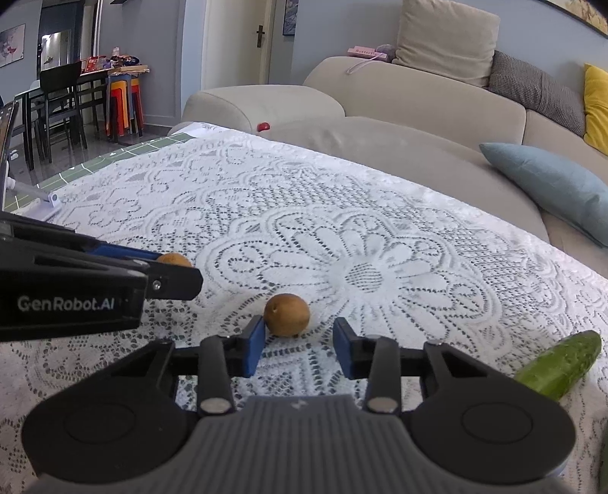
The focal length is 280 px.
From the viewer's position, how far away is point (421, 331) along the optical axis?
179 millimetres

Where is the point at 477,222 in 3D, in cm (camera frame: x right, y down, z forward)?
(24.6, -4.6, 33.8)

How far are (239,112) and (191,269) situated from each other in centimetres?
69.3

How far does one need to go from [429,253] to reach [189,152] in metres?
0.411

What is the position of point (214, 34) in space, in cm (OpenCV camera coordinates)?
(-72.7, -190.4, 180.8)

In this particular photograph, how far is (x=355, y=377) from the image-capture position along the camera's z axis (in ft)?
0.324

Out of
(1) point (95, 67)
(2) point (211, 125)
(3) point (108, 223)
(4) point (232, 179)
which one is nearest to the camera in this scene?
(3) point (108, 223)

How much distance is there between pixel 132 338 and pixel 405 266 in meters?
0.221

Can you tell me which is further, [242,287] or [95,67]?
[95,67]

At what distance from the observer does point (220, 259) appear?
22.3 centimetres

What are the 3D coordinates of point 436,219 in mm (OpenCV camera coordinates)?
(170, -46, 325)

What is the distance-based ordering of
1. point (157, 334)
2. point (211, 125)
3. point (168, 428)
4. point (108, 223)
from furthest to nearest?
point (211, 125) > point (108, 223) > point (157, 334) > point (168, 428)

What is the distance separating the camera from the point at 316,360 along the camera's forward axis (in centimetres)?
15.7

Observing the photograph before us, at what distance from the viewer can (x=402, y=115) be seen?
3.267ft

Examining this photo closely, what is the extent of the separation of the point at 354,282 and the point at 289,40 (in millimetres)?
2873

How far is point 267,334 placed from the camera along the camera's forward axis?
0.170 metres

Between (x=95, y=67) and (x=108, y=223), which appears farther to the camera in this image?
(x=95, y=67)

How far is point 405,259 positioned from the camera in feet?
0.815

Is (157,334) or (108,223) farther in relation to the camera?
(108,223)

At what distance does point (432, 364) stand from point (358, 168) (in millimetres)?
416

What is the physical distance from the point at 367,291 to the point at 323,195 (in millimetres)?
171

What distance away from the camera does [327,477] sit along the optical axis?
1.39 inches

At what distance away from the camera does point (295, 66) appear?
1.359 metres
